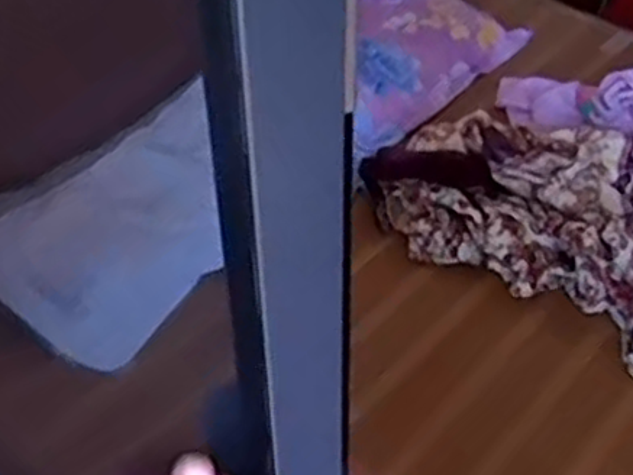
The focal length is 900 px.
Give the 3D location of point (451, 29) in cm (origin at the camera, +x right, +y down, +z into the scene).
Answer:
(30.0, -44.8, 197.9)

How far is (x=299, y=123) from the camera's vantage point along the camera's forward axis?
0.259m

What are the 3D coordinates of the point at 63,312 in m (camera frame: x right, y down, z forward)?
(-0.396, 0.122, 1.475)

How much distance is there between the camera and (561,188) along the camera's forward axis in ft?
5.165

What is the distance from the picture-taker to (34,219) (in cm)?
148.1

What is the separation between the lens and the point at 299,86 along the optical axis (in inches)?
9.92

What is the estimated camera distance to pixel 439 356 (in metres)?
1.565

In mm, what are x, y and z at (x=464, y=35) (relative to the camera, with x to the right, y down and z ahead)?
(329, -436, 1980)

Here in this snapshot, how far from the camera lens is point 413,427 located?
1577 millimetres

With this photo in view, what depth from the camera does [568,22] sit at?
2087mm

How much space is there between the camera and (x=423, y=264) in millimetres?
1567

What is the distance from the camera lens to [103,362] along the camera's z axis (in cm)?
146.1
